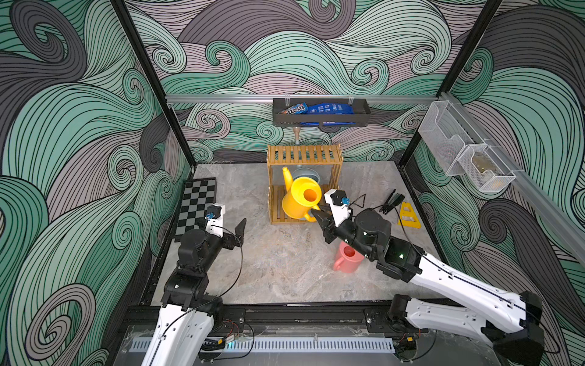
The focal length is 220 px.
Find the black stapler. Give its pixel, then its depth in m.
(396, 199), 1.050 m
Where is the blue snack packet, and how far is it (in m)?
(347, 108), 0.942 m
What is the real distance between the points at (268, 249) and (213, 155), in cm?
64.2
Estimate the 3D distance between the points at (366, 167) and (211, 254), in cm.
93.1
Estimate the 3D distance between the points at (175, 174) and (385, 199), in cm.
104.0
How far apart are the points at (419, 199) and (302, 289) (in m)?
0.761
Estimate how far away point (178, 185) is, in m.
1.137
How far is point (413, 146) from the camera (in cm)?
116.7
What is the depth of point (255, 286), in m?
0.826
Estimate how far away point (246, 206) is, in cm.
105.9
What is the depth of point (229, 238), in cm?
62.8
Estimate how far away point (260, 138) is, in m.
1.161
